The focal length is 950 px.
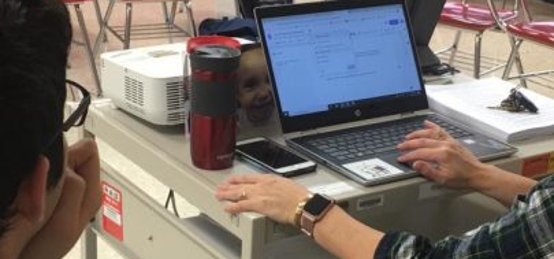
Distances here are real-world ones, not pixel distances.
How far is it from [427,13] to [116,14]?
4.07m

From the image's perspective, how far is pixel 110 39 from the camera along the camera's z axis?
5368mm

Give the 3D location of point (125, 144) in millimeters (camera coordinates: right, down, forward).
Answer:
(-292, 29, 1825)

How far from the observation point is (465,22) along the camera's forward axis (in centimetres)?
431

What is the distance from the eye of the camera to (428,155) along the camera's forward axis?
1.66 meters

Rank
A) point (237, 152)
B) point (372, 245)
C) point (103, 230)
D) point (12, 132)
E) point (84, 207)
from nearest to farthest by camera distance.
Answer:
1. point (12, 132)
2. point (84, 207)
3. point (372, 245)
4. point (237, 152)
5. point (103, 230)

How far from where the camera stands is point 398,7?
6.30 ft

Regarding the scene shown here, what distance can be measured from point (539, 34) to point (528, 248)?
9.89 ft

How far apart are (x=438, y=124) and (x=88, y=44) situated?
118 inches

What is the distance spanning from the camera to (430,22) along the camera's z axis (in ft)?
7.17

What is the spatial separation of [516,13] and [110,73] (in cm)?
346

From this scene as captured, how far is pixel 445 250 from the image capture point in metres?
1.31

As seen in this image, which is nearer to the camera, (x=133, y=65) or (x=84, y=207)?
(x=84, y=207)

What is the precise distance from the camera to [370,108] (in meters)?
1.86

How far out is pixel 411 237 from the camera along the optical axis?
4.56 feet

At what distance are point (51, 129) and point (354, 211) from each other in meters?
0.99

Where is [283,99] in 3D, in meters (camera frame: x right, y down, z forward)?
(0.01, -0.05, 1.74)

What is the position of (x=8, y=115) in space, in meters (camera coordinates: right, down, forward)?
(-0.19, -0.01, 0.67)

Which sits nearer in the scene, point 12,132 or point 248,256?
point 12,132

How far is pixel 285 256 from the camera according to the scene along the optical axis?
1650 mm

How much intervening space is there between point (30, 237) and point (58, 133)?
0.38ft

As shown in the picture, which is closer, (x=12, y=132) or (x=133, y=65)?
(x=12, y=132)

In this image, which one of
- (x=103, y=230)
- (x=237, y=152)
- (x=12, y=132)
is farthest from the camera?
(x=103, y=230)
